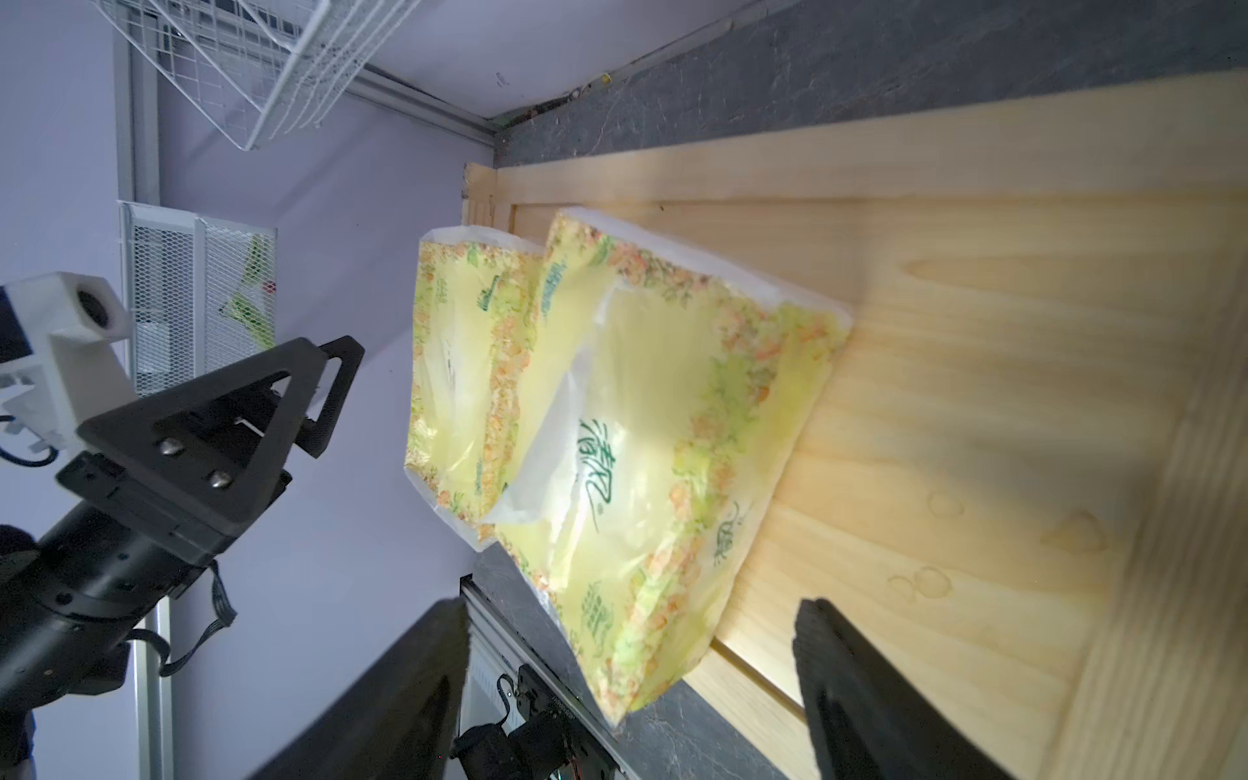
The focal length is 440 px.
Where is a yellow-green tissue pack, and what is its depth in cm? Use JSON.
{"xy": [673, 359], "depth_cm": 11.6}
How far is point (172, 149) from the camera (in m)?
0.48
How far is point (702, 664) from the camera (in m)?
0.15
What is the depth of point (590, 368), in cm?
13.1
